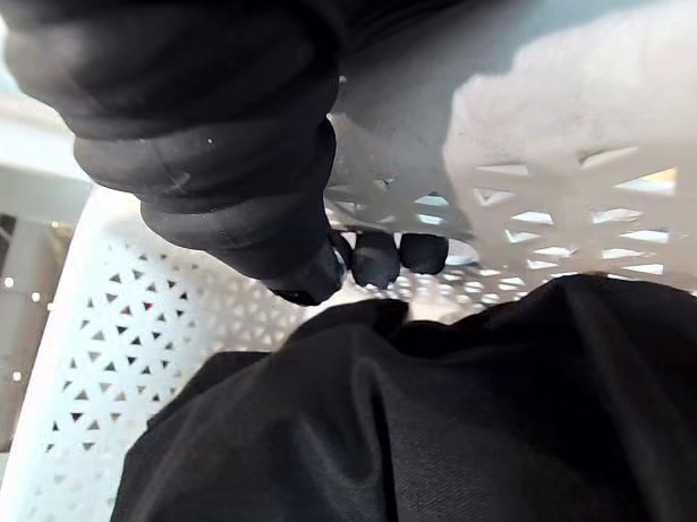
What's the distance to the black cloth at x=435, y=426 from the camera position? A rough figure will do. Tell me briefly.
Close to 71 mm.
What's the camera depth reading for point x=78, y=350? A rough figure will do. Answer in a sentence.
The depth is 143 mm.
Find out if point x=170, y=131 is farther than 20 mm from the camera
Yes.
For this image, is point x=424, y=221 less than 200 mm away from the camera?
Yes.
